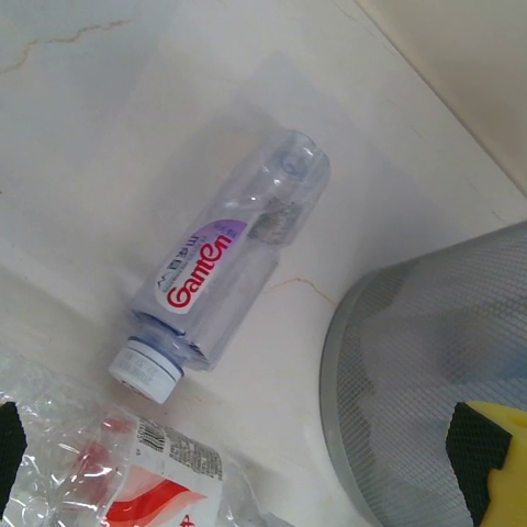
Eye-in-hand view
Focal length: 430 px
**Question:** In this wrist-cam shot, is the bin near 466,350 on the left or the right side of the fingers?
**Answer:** right

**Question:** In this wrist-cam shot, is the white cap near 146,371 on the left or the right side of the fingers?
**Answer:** left

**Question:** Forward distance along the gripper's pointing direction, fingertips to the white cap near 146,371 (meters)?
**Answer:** about 0.089 m

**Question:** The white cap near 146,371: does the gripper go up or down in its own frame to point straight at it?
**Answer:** down

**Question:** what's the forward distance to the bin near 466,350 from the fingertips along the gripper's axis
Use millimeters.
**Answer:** about 115 mm

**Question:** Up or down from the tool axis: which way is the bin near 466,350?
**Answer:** down

